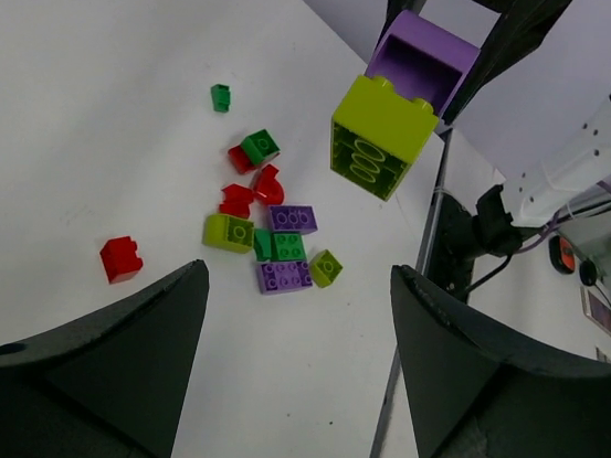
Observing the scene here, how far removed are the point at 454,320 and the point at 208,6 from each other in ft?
2.016

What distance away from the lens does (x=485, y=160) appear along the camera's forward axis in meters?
0.891

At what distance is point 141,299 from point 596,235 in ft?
3.855

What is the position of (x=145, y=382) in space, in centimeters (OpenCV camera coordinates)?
(-3.7, 3.5, 10.1)

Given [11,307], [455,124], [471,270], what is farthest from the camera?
[455,124]

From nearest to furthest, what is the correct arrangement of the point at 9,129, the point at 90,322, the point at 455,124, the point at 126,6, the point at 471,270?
the point at 90,322
the point at 9,129
the point at 126,6
the point at 471,270
the point at 455,124

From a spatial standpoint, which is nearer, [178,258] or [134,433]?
[134,433]

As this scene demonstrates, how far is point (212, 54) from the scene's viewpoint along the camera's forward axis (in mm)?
557

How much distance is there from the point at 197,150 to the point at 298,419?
1.007ft

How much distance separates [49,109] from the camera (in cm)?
40.5

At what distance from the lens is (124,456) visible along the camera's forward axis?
0.297ft

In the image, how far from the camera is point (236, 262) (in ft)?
1.519

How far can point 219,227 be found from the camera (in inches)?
17.53

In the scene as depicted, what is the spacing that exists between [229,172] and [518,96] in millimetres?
577

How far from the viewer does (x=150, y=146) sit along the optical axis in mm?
453

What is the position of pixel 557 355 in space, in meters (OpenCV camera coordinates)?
(0.044, 0.022, 0.074)

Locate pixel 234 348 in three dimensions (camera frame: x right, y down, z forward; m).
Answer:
(-0.069, 0.116, 0.425)

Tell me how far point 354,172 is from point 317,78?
1.756 ft

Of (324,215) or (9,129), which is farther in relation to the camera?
(324,215)

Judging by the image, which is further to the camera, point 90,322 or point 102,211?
point 102,211

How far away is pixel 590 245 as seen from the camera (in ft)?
3.411

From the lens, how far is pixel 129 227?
40.8 cm

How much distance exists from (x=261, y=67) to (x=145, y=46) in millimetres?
164
